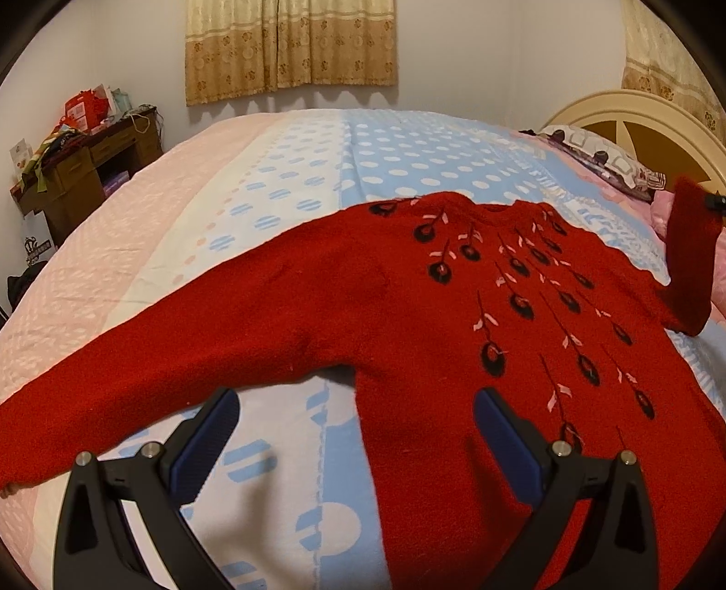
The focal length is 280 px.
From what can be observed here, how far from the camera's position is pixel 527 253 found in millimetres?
275

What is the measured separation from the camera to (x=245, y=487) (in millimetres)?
112

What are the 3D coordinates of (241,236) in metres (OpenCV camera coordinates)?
(-0.132, -0.065, 0.282)

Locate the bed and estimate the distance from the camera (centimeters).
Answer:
[289, 179], 39.2 centimeters

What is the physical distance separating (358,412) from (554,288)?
0.223 metres

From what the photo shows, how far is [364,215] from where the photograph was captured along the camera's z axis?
0.950 feet

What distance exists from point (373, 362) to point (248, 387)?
80mm

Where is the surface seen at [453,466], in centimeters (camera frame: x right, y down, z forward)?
(4.7, 8.6, 11.8)

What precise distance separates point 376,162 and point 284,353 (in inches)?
15.76

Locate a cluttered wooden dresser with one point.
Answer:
(81, 174)

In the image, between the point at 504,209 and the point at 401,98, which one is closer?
the point at 504,209

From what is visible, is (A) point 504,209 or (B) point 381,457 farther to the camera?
(A) point 504,209

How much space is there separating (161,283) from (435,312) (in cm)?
25.4

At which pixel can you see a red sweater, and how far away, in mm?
[408,307], 200 mm

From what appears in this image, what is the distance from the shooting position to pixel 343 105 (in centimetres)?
169.5

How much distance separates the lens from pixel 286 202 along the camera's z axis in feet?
1.111

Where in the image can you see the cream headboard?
[647, 119]

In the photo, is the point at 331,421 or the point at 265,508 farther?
the point at 331,421

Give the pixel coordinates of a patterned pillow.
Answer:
(595, 157)

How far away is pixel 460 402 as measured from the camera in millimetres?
145

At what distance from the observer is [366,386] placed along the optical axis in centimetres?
14.5

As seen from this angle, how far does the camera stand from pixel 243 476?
11.7 cm
